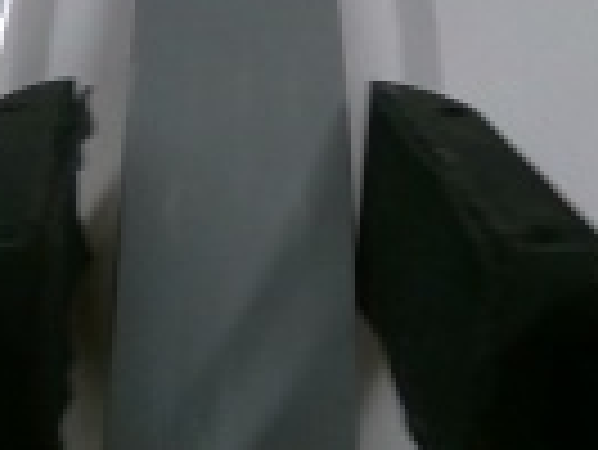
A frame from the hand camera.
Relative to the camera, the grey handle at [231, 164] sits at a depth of 9.5 cm.
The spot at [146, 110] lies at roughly 9.4 cm from the camera.
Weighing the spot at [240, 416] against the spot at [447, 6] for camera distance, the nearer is the spot at [240, 416].
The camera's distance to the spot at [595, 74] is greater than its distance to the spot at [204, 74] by 2.3 cm.
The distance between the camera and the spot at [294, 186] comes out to 9.6 cm.
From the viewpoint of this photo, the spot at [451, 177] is 8.2 cm away.
